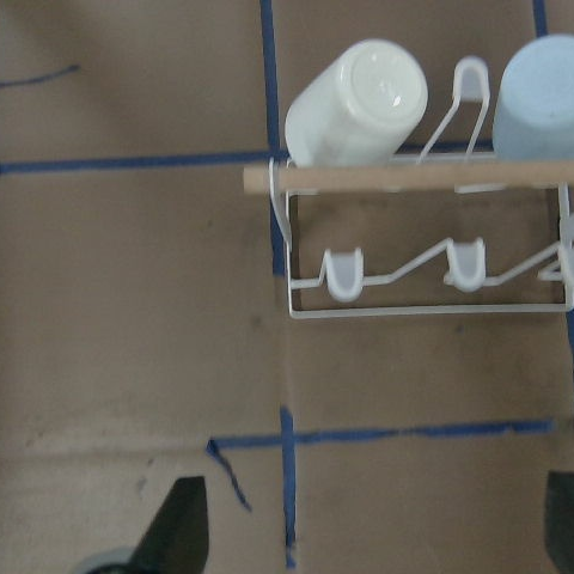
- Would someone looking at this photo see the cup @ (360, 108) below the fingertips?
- no
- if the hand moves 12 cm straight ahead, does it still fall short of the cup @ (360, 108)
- yes
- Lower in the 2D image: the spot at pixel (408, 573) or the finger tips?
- the spot at pixel (408, 573)
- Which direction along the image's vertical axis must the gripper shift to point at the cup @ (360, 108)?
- up
